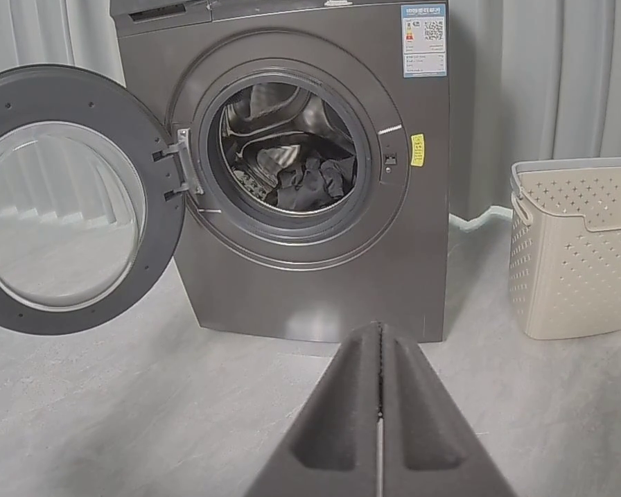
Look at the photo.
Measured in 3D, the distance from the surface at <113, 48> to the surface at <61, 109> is 0.891 m.
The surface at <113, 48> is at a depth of 1.126 m.
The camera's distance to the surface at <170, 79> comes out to 0.582 m.
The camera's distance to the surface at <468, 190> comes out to 1.111 m.
